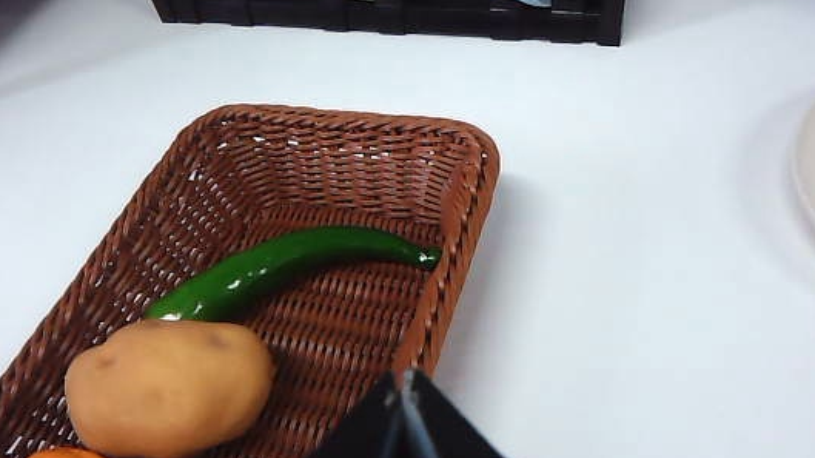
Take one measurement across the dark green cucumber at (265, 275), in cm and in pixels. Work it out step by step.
Actual span ≈ 13.8 cm
Edge pixels: (150, 305), (404, 239)
Span in the image = √((404 - 150)² + (305 - 239)²) = 262 px
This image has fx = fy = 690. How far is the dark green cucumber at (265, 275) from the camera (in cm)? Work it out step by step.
Distance = focal length × actual span / span in the image = 690 × 13.8 / 262 = 36.3 cm
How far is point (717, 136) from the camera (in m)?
0.444
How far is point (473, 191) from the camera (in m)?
0.353
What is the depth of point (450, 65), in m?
0.537
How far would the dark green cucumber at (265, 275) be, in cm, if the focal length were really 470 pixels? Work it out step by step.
Distance = focal length × actual span / span in the image = 470 × 13.8 / 262 = 24.8 cm
